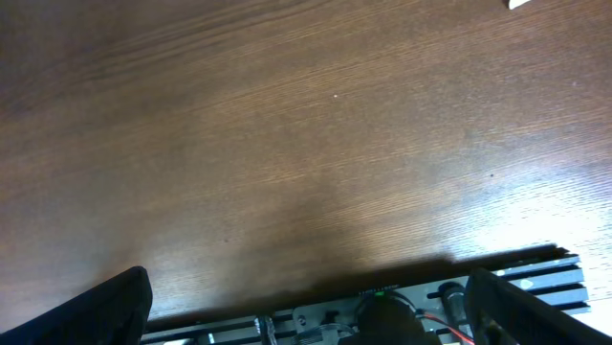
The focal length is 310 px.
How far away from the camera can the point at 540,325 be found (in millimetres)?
64

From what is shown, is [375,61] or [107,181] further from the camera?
[107,181]

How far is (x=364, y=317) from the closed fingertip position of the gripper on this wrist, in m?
0.270

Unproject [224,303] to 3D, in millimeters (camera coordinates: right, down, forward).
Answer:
(-99, 166, 389)

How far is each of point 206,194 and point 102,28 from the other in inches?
9.77

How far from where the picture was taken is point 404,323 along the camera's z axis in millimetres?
250

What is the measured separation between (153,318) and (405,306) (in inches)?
12.69

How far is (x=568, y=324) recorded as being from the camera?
6.1 cm

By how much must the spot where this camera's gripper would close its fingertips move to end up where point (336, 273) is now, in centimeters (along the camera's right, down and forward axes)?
(3.9, 8.5, 27.0)

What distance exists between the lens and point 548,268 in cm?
32.3

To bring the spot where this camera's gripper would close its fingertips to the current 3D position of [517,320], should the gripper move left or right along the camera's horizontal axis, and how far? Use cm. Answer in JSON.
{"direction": "right", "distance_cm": 4.9}

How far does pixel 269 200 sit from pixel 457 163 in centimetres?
21.6

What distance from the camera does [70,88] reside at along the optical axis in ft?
1.318

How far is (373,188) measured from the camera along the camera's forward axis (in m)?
0.352

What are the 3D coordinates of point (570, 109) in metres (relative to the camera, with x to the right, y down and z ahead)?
(0.275, -0.063, 0.316)

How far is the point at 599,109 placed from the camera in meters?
0.312

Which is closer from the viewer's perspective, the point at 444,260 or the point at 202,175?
the point at 444,260

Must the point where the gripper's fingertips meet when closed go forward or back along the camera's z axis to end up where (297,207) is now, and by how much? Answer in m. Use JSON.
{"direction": "forward", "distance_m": 0.272}

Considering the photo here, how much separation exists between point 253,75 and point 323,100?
0.288 ft

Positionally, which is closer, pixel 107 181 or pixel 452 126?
pixel 452 126

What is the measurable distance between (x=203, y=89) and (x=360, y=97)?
188 millimetres

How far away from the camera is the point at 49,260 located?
1.390ft

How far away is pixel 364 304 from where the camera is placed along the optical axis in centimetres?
33.5

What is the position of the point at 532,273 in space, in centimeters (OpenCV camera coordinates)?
(24.2, 10.8, 32.5)

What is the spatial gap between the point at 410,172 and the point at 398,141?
0.120ft
